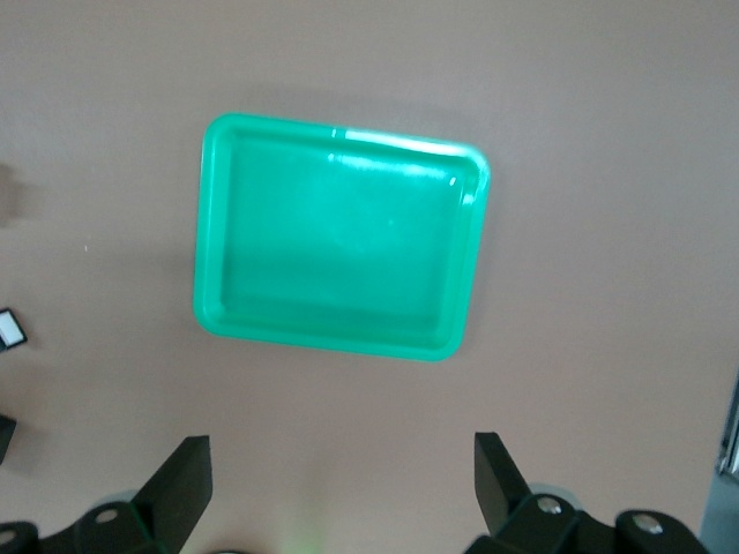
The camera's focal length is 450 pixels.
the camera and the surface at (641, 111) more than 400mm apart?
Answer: Yes.
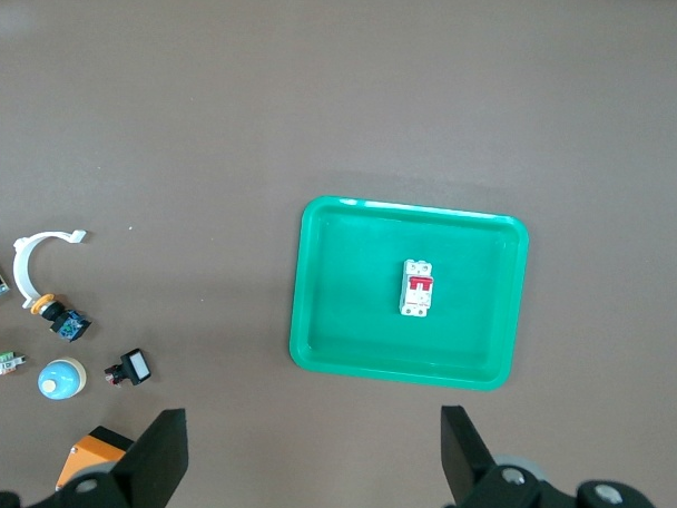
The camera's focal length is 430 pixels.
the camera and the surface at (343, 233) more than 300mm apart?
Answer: Yes.
